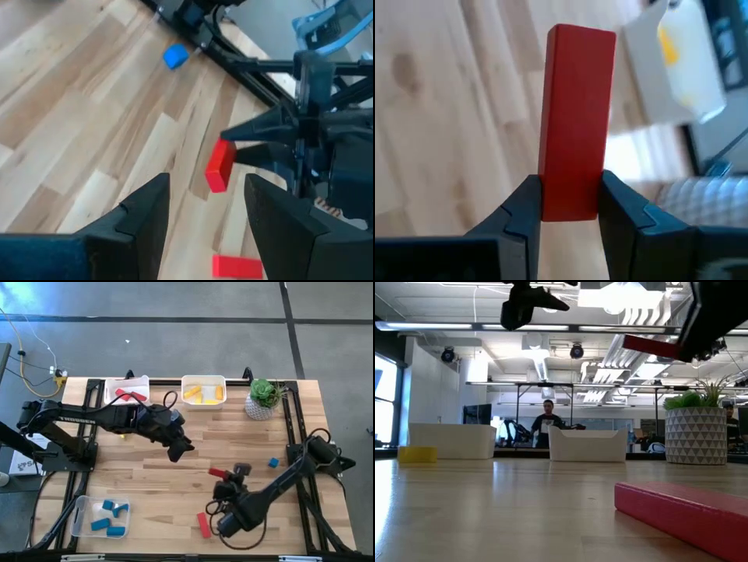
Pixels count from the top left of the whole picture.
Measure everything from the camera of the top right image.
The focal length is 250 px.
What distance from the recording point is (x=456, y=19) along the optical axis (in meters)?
0.231

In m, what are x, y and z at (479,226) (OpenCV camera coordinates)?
(-0.021, 0.022, 0.062)

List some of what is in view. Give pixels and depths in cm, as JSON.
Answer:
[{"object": "red bar", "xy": [576, 117], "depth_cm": 9.6}]

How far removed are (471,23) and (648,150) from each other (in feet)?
1.094

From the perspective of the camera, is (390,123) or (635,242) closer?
(635,242)

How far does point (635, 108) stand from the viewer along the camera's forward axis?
426mm

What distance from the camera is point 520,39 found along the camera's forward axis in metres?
0.281

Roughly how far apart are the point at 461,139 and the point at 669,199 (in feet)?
1.108

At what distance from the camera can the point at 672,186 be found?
16.87 inches

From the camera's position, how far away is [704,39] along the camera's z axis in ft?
1.531

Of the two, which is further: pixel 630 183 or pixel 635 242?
pixel 630 183

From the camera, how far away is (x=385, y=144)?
17.8 centimetres

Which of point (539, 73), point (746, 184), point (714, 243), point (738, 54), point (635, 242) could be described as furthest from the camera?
point (738, 54)

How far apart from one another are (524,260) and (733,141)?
442.9 centimetres

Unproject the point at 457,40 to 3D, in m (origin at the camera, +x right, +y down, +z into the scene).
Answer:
(-0.098, -0.094, 0.229)

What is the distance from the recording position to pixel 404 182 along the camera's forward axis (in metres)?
0.184

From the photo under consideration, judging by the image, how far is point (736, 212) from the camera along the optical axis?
0.341 meters

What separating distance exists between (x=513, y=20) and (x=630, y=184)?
10.98 inches
